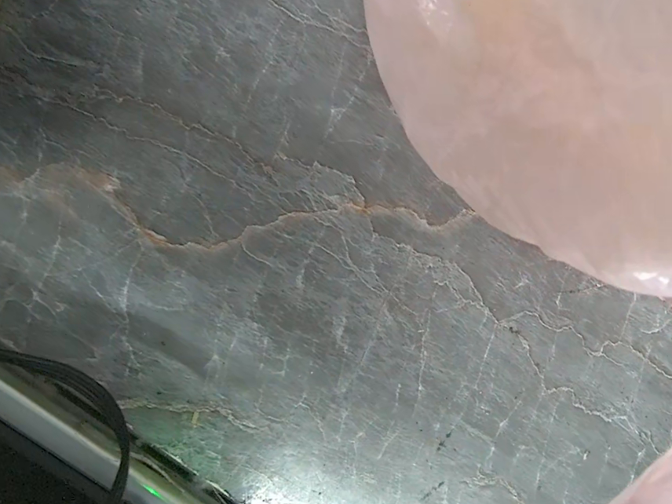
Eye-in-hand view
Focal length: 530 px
Prompt: Calculate the distance from the point at (364, 305) to the point at (275, 140). Measure in millimeters.
Response: 76

Prompt: How far is the point at (581, 378) to the point at (251, 364)? Measure in millimeters.
Response: 153

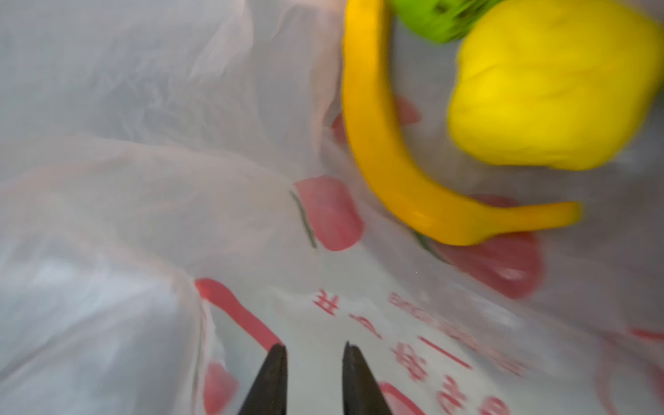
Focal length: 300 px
Prompt: Calculate the distance from the point at (649, 192) to the point at (654, 57). Measure in millimeters.
Response: 63

Prompt: How far is the point at (527, 0) to the point at (457, 256)? Measure in millimeters.
Response: 119

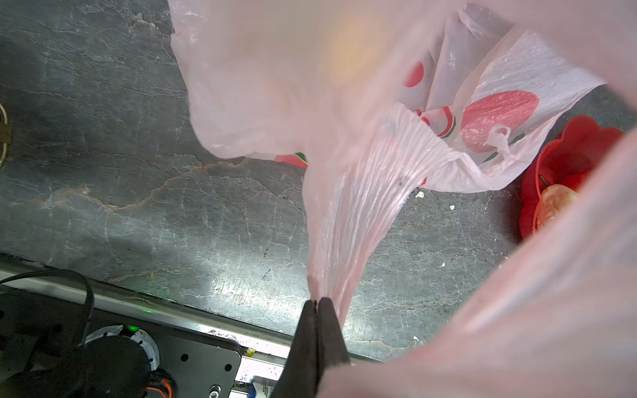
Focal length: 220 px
Prompt: Calculate the distance from the point at (439, 299) to the point at (174, 164). Measure in millimeters.
Response: 342

Prompt: How far is the point at (220, 362) to the point at (112, 226)? Measure in millimeters.
Response: 155

